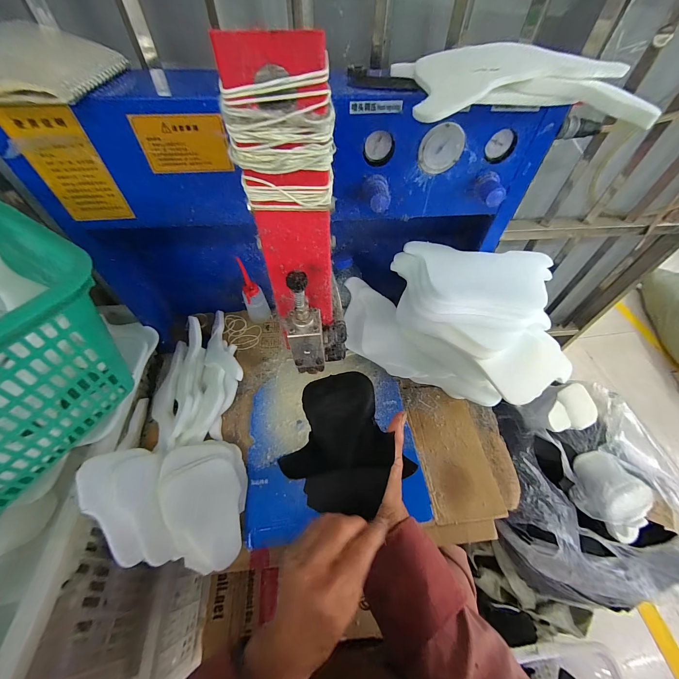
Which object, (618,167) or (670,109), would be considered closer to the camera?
(670,109)

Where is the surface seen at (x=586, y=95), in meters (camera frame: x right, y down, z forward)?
(0.258, -0.254, 0.302)

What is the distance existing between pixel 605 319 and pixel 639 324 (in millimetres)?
214

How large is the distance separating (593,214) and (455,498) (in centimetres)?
66.6

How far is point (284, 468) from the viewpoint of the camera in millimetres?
352

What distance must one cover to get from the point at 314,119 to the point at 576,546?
0.847m

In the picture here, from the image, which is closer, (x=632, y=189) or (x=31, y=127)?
(x=31, y=127)

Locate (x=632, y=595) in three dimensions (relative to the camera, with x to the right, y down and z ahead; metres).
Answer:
(0.553, 0.484, 0.546)

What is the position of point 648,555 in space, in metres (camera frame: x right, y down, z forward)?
(0.653, 0.457, 0.612)

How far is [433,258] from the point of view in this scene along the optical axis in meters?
0.507

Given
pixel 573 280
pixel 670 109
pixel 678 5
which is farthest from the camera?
pixel 573 280

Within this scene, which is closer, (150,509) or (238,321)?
(150,509)

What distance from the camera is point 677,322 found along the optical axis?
1.386 metres

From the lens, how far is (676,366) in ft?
4.480

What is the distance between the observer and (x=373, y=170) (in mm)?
387

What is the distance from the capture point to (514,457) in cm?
66.0

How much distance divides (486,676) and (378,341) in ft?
1.489

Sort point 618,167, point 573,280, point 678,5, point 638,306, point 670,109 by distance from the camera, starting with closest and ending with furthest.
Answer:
1. point 678,5
2. point 670,109
3. point 618,167
4. point 573,280
5. point 638,306

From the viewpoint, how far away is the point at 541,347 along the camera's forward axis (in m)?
0.479

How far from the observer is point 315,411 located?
0.391 meters

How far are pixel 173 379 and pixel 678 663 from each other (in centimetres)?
157.0

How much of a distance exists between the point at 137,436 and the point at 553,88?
0.771 metres

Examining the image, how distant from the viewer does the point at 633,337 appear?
1.453m
